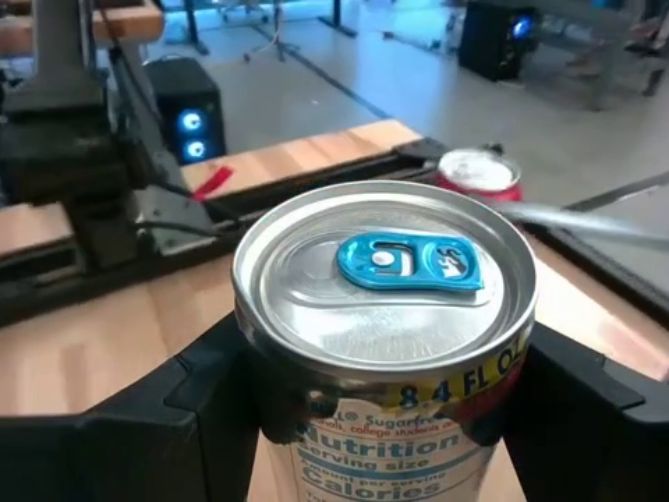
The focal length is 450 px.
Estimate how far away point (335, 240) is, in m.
0.088
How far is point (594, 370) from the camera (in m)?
0.070
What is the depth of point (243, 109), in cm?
275.8
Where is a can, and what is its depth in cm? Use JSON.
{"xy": [383, 269], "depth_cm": 8.2}
